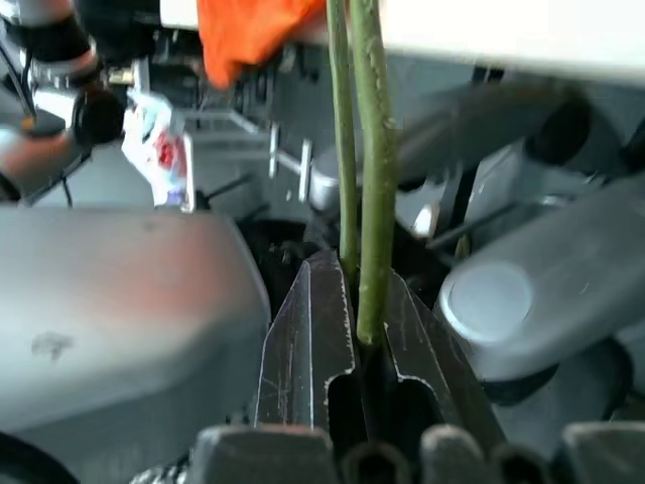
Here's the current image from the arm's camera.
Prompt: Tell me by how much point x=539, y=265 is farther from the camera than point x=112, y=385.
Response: Depth difference is 7.2 centimeters.

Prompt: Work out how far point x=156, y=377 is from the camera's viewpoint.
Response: About 22.0 centimeters from the camera.

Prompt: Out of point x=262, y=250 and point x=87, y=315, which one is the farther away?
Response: Point x=262, y=250, by depth.

